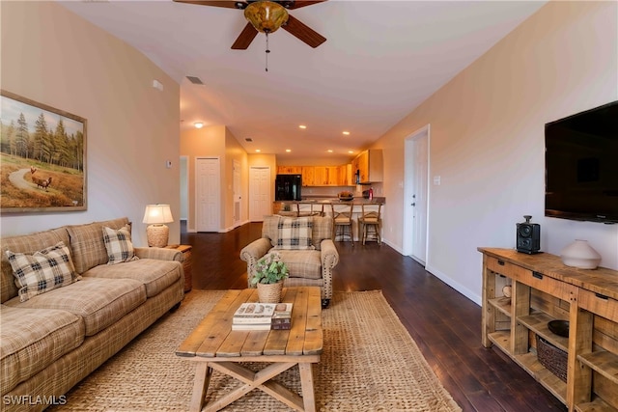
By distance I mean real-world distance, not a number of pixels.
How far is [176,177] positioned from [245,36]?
267cm

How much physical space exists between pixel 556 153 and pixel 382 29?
5.57 feet

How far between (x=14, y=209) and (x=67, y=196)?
42 cm

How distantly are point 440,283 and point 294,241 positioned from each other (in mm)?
1880

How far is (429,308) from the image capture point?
2744 mm

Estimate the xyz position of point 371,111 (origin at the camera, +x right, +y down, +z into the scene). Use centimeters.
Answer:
(107, -163, 489)

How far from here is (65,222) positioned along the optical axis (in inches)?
96.4

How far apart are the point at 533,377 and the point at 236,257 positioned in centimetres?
407

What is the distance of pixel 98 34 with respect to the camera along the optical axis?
8.95ft

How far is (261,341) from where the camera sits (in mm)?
1364

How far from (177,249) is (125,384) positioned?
153 centimetres

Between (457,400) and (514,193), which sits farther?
(514,193)

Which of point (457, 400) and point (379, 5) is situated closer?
point (457, 400)

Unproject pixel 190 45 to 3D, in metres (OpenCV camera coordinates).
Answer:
(-1.26, -1.71, 3.02)

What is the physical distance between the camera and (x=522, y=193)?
89.0 inches

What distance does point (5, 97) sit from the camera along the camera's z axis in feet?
6.44

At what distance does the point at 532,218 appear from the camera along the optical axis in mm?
2176

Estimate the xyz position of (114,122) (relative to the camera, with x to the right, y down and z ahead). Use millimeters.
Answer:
(-2054, -887, 2988)

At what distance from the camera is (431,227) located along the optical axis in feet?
12.9

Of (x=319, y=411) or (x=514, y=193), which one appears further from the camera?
(x=514, y=193)

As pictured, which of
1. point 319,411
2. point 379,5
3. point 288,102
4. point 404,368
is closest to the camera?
point 319,411

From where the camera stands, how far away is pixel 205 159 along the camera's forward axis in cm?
736

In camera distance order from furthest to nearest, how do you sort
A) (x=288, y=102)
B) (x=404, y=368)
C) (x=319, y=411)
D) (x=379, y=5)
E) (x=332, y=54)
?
(x=288, y=102)
(x=332, y=54)
(x=379, y=5)
(x=404, y=368)
(x=319, y=411)
